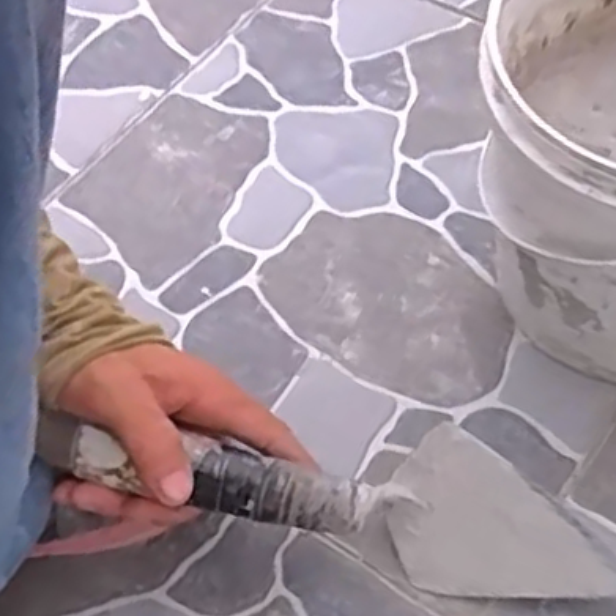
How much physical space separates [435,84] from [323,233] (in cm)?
16.1

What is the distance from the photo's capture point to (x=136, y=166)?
0.696 m

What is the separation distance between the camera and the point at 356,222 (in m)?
0.647

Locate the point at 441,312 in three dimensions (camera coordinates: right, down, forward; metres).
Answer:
(0.085, 0.004, 0.598)

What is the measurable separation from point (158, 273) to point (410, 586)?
0.886 feet

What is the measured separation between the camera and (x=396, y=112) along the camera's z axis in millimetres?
704

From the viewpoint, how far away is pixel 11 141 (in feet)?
0.870

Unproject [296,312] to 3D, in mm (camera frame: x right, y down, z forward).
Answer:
(-6, 4, 607)

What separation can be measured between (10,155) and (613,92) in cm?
39.5

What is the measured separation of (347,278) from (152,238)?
0.138 m

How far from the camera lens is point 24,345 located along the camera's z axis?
31.9cm

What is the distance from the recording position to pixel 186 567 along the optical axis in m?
0.516

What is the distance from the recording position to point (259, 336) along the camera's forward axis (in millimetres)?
602

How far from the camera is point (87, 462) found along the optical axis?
0.463 m

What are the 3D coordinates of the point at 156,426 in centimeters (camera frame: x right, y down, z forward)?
(-6.9, 5.5, 43.7)

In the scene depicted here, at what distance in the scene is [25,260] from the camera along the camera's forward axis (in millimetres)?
294
